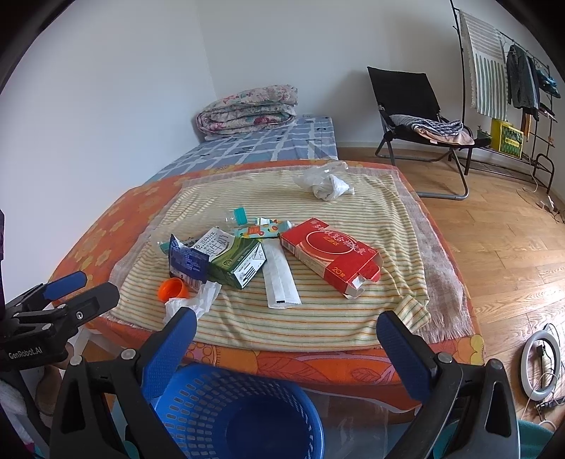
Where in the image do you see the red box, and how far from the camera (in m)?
(329, 255), 0.299 m

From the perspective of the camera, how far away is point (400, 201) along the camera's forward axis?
42.1cm

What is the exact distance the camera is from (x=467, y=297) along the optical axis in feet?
0.779

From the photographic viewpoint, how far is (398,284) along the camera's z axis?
0.271m

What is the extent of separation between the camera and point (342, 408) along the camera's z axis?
0.383 m

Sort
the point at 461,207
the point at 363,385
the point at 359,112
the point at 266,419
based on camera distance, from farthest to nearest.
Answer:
the point at 359,112
the point at 461,207
the point at 266,419
the point at 363,385

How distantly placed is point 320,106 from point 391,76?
68.7cm

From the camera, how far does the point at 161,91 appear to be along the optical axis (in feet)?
3.146

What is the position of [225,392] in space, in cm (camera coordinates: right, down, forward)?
(-11.6, 28.9, 34.6)

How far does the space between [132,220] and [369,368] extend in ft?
2.346

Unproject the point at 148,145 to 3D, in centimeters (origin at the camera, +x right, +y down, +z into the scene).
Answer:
(-78.6, -57.9, 97.2)

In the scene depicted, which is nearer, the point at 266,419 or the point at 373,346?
the point at 373,346

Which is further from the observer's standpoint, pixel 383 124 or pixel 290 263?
pixel 383 124

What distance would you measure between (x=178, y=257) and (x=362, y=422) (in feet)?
1.673

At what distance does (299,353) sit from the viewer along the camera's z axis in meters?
0.231

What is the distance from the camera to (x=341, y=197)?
0.451m

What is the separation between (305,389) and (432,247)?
0.313 metres

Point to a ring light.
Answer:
[542,363]

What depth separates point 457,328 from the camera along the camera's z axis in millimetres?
211
